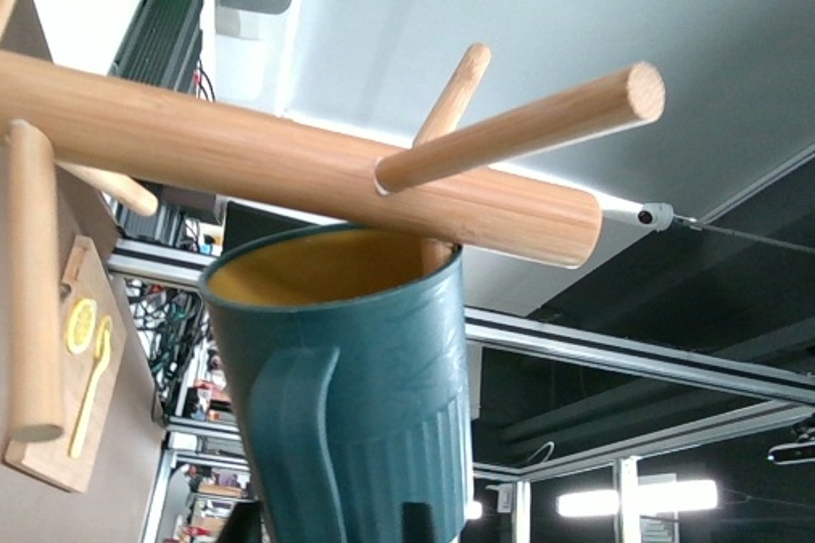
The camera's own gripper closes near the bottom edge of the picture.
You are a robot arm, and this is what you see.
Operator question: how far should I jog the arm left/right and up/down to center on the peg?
Right by 3.7 cm, then up by 9.8 cm.
